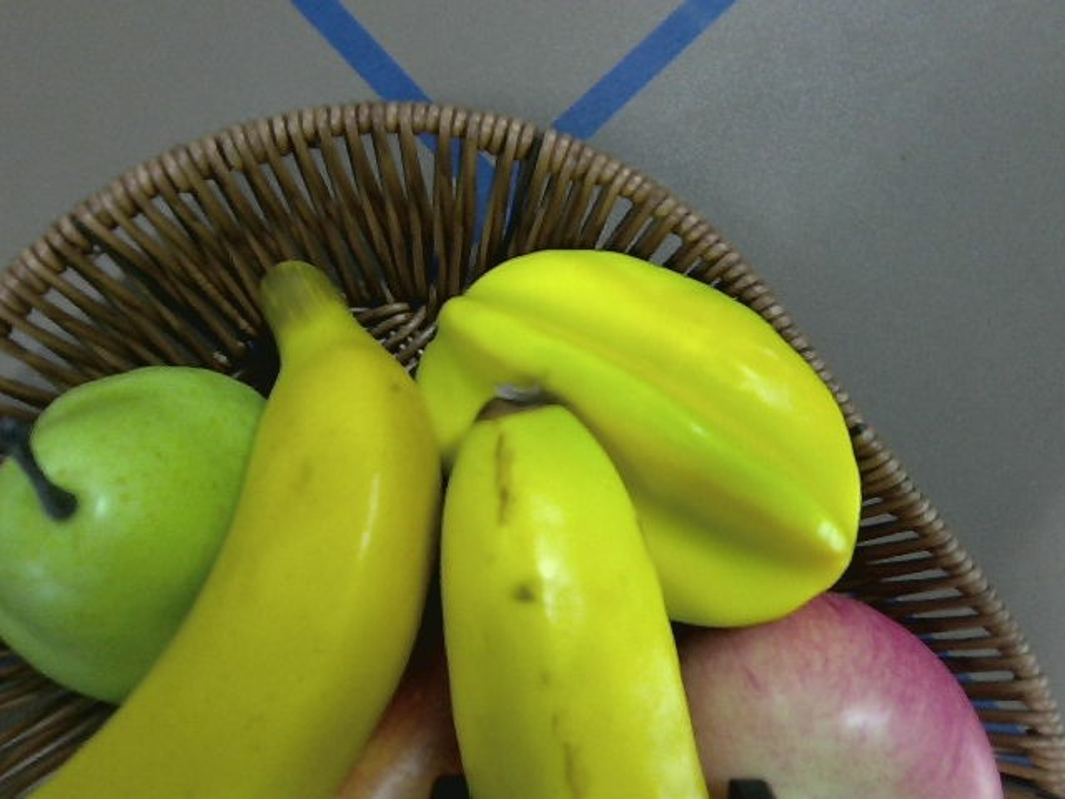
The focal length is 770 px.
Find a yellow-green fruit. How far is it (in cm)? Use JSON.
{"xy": [568, 689], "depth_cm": 11.7}
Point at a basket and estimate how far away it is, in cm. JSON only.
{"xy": [405, 198], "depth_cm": 19.5}
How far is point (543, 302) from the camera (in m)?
0.165
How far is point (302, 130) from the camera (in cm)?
17.8
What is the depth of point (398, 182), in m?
0.189
